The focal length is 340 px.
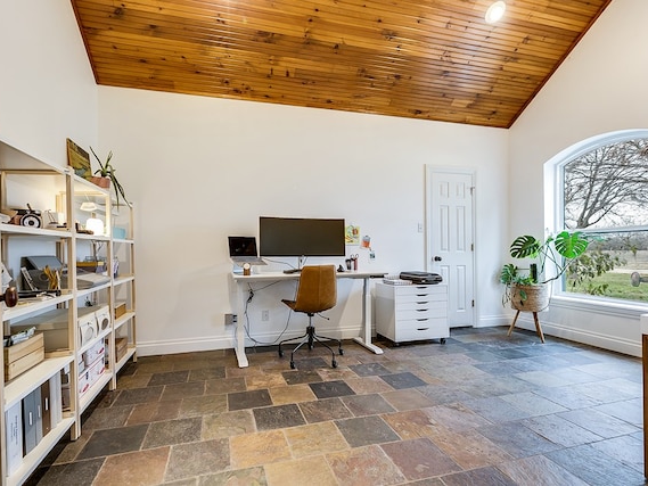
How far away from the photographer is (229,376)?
2746 mm

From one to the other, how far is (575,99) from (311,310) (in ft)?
12.1

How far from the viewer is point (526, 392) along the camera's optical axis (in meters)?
2.52

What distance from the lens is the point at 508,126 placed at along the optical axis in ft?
15.2

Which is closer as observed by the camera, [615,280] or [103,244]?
[103,244]

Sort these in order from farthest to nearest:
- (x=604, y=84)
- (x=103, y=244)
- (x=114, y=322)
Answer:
(x=604, y=84) > (x=103, y=244) > (x=114, y=322)

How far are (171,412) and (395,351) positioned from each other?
2.16 m

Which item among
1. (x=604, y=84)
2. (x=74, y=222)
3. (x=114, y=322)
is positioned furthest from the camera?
(x=604, y=84)

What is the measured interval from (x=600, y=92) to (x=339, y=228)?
9.90 ft

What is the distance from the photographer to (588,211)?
13.0 ft

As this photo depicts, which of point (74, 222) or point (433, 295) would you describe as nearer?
point (74, 222)

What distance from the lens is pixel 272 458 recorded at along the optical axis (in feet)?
5.57

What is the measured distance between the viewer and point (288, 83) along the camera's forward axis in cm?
348

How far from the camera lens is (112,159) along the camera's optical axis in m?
3.19

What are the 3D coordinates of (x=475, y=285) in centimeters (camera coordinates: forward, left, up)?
(443, -193, -54)

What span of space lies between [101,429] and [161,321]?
55.7 inches

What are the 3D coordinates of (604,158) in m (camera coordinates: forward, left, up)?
(3.82, -3.04, 0.92)

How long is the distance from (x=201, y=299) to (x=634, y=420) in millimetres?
3394

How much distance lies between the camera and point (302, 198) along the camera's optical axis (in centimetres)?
372

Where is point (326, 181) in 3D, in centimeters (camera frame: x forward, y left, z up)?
(381, -2, 69)

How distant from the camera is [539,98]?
4239 millimetres

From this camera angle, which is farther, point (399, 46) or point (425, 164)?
point (425, 164)

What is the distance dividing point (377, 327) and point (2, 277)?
132 inches
